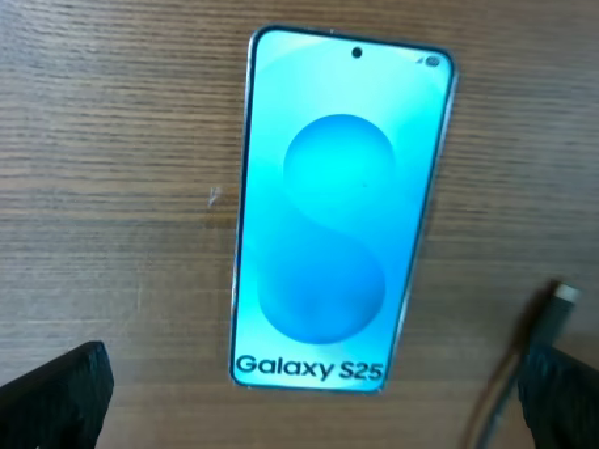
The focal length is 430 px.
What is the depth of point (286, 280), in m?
0.17
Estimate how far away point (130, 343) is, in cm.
18.1
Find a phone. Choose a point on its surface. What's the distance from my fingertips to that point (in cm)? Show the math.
Where the fingertips would meet: at (317, 364), depth ~ 9.5 cm
Phone: at (350, 94), depth ~ 14.6 cm
Forward = object depth - fingertip depth = 14.6 - 9.5 = 5.1 cm
Right of the fingertips ~ 1.1 cm
Down from the fingertips ~ -7.5 cm
Distance = sqrt(forward**2 + right**2 + down**2) = sqrt(5.1**2 + 1.1**2 + (-7.5)**2) = 9.1 cm
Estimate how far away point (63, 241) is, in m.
0.16
